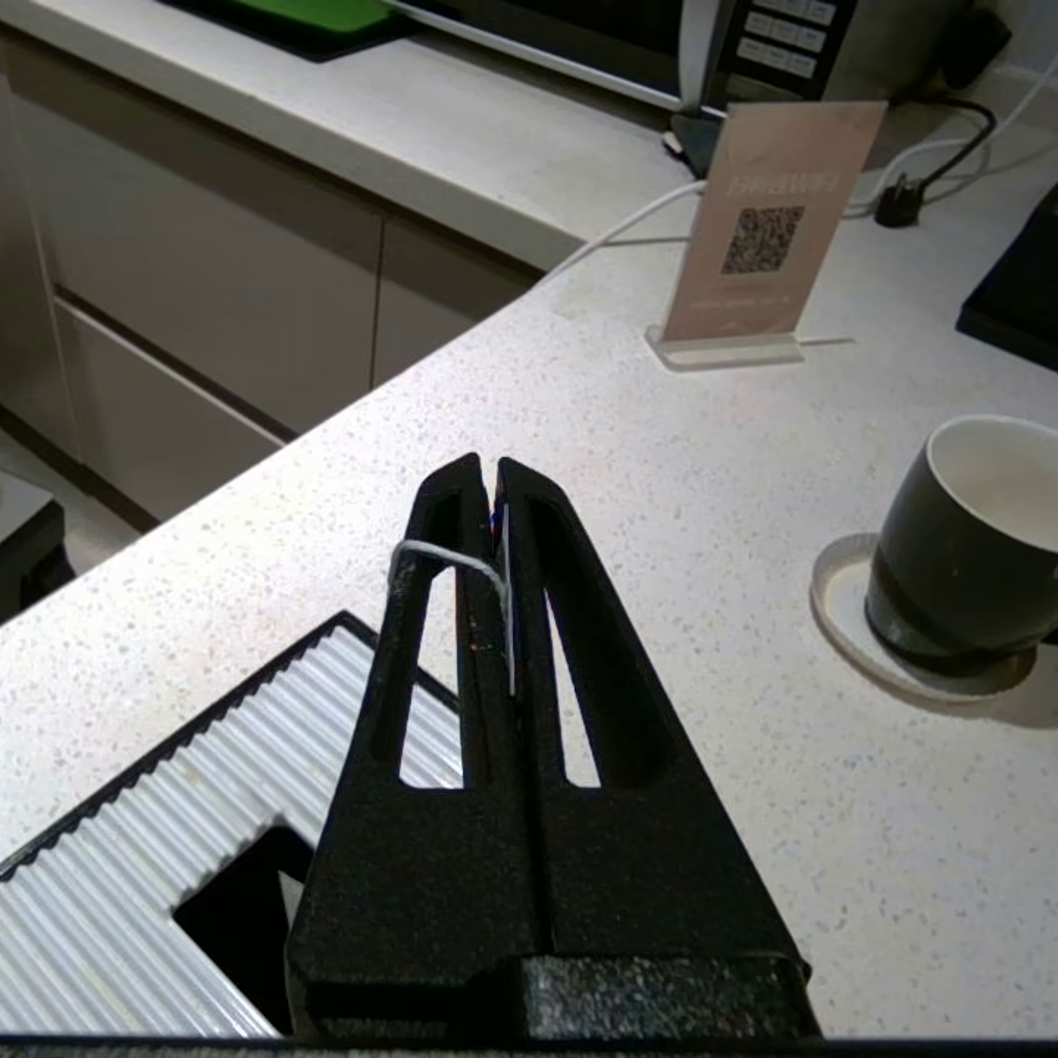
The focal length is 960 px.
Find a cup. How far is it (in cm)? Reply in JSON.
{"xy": [1001, 544], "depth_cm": 37.9}
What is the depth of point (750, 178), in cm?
54.2
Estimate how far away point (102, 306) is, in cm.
128.2
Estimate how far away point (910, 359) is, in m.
0.64
